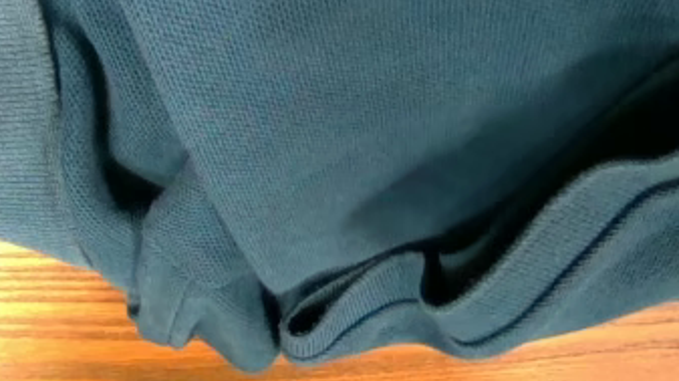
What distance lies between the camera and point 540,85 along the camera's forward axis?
0.135 metres

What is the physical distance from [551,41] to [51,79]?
9.8 centimetres

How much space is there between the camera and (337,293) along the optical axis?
6.99 inches

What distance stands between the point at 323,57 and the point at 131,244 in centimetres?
6.9

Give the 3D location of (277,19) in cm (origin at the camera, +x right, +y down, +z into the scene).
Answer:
(-1.1, -2.9, 11.0)

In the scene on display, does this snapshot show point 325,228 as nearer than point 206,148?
No

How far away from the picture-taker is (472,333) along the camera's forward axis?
0.548 ft

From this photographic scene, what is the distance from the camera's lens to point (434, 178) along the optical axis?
15.2cm

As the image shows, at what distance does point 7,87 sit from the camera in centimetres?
12.9

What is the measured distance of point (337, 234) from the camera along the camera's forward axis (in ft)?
0.526

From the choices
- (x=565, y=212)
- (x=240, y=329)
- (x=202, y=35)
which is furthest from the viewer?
(x=240, y=329)

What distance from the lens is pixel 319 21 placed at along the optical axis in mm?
112

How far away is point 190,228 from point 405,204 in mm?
51

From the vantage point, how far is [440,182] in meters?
0.153

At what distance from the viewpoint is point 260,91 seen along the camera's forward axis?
0.393 feet

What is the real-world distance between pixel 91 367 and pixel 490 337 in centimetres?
15.0

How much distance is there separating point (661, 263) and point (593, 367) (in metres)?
0.157

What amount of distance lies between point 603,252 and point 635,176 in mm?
24

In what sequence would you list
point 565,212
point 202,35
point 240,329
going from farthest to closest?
point 240,329 > point 565,212 > point 202,35

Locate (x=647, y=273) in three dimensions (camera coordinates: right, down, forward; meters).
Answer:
(0.074, 0.020, 0.162)

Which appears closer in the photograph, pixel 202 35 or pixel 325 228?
pixel 202 35

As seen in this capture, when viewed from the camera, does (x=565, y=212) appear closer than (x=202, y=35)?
No

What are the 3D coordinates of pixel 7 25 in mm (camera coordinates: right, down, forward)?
(-63, -31, 120)
